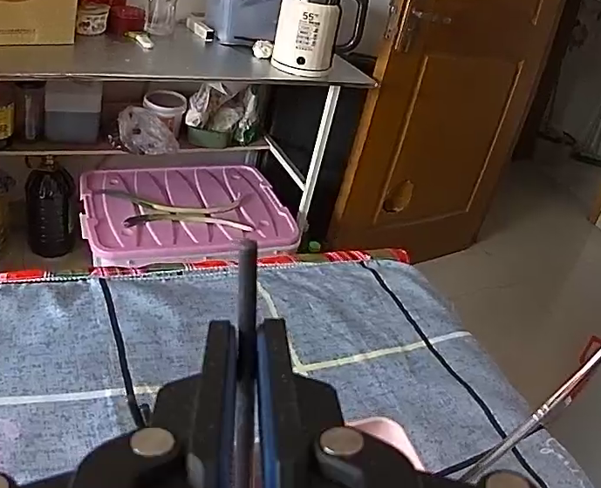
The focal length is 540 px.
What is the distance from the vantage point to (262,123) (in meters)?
1.669

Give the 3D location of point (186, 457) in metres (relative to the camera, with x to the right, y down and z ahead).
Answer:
(-0.018, 0.035, 0.081)

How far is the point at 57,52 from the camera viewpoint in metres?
1.069

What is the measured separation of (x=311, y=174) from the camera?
144.7 cm

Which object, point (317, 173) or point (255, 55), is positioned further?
point (317, 173)

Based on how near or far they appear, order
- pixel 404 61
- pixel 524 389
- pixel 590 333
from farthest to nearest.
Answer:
pixel 590 333, pixel 524 389, pixel 404 61

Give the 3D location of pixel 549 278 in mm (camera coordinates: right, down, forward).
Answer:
(1100, 167, 2184)

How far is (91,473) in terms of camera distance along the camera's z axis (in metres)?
0.072

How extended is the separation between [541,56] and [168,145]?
1.340 metres

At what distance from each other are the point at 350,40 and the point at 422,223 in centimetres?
81.8

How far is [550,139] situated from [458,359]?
325.2 centimetres

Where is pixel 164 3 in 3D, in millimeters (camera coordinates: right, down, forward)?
(-364, -655, 1330)

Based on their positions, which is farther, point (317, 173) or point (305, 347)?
point (317, 173)

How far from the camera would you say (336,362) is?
0.547m

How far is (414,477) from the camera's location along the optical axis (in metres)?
0.076

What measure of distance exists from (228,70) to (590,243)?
2.254m

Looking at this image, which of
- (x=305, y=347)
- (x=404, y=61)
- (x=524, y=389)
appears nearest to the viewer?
(x=305, y=347)

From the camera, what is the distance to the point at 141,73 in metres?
1.066

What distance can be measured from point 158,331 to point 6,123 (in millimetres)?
1078

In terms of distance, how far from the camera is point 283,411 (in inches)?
3.53

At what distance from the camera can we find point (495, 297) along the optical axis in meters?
1.962

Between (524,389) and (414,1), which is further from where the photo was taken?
(524,389)

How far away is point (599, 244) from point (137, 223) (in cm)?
242.5
